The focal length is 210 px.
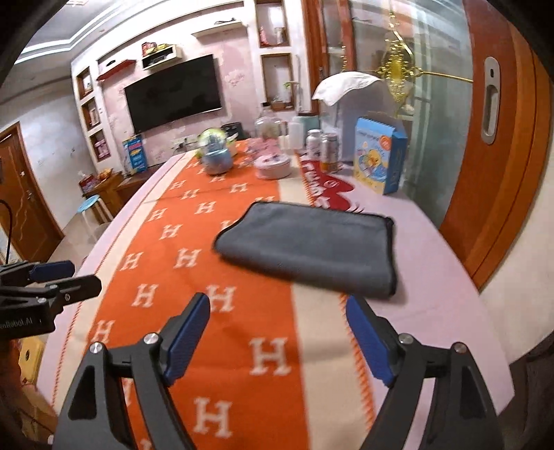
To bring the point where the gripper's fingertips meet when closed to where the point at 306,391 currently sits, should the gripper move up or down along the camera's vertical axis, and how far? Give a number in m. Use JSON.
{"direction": "down", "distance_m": 0.136}

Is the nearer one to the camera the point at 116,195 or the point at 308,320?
the point at 308,320

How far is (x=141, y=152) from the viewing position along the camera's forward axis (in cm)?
199.1

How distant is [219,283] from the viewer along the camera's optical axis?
322 mm

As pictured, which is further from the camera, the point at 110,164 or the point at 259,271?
the point at 110,164

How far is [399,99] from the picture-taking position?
1.420ft

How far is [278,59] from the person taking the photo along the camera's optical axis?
60.49 inches

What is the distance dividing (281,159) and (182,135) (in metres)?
2.025

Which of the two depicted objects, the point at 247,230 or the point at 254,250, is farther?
the point at 247,230

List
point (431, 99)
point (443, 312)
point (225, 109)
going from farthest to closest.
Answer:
point (225, 109), point (431, 99), point (443, 312)

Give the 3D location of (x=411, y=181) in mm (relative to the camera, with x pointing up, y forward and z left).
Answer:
(214, 666, -508)

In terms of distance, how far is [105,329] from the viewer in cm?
25.3

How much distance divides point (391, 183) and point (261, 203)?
32.7cm

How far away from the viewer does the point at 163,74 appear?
145.5 cm

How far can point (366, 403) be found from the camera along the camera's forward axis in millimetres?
167

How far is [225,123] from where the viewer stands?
197.2 centimetres

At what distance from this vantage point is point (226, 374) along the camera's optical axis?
0.213 m

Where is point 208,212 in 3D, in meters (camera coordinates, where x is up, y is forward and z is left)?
(0.063, 0.488, 0.167)

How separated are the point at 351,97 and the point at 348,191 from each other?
0.281 metres

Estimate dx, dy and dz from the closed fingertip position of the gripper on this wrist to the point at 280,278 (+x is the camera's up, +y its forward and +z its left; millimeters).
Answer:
(-25, 192, -3)

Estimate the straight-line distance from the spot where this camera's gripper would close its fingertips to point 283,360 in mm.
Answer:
145

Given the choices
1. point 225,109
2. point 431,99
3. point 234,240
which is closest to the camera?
point 234,240

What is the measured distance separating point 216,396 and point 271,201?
1.281ft

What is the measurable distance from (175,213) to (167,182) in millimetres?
258

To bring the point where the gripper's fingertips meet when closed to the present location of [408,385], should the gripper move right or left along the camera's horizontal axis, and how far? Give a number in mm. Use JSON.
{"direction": "right", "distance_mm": 43}

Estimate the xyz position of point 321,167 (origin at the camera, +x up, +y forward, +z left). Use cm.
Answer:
(21.0, 59.3, -12.9)

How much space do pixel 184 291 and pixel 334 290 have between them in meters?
0.238
